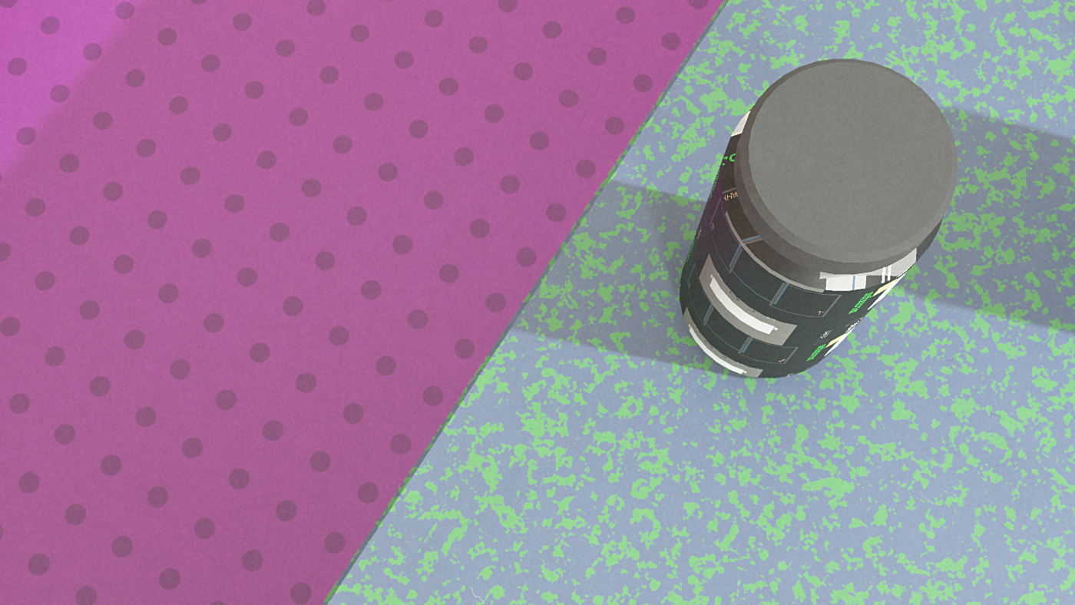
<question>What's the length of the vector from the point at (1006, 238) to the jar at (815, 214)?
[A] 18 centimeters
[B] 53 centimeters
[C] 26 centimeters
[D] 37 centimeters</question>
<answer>[A]</answer>
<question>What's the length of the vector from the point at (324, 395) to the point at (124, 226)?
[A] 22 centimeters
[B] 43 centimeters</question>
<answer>[A]</answer>
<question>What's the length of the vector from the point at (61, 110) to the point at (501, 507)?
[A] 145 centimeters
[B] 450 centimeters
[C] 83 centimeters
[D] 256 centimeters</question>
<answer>[C]</answer>
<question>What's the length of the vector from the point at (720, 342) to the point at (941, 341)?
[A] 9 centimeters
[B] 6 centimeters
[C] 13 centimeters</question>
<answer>[A]</answer>
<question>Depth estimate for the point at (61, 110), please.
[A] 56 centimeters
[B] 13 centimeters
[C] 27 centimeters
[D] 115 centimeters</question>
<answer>[D]</answer>
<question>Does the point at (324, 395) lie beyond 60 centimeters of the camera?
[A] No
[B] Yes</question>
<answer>[B]</answer>
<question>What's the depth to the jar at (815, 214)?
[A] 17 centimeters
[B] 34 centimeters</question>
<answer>[B]</answer>
